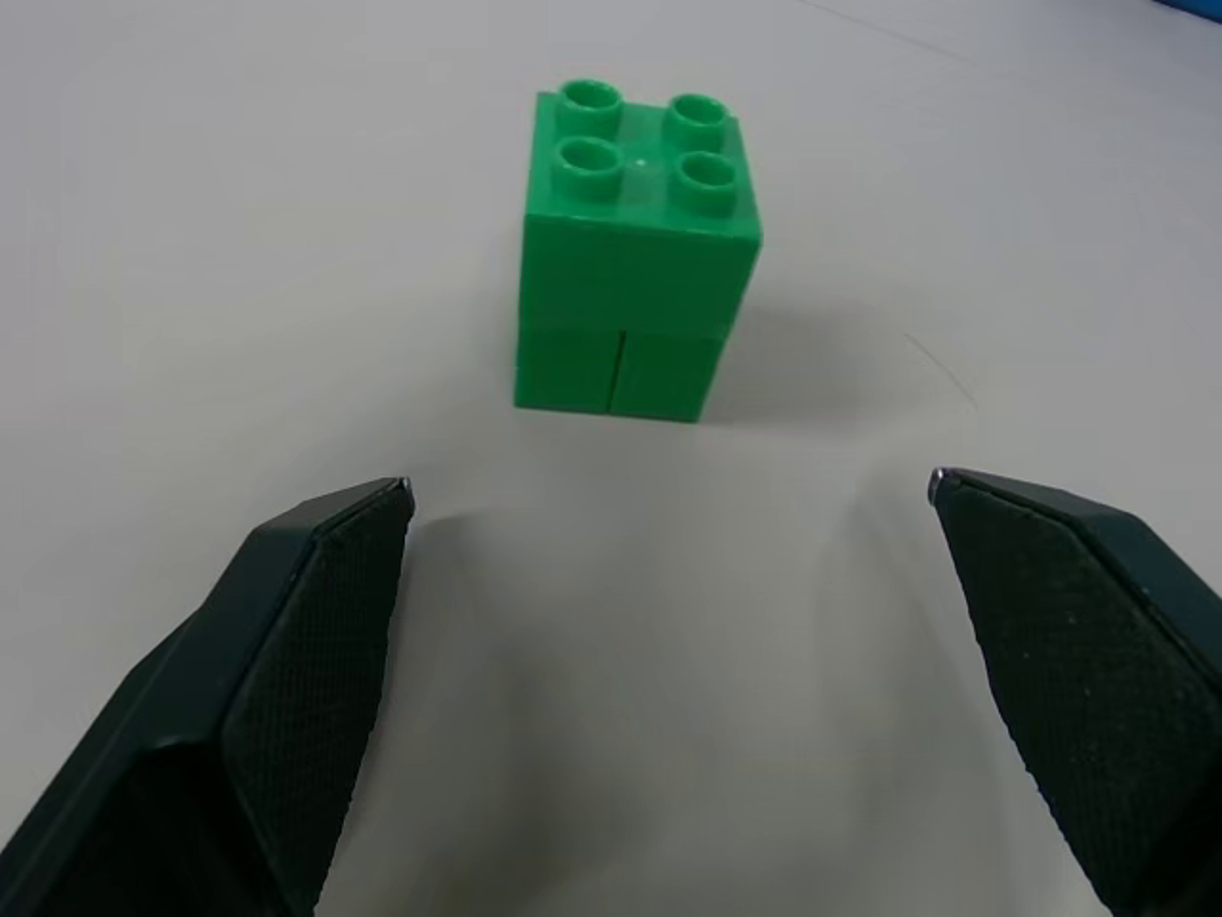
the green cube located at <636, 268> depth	10 centimeters
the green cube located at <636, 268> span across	3 centimeters
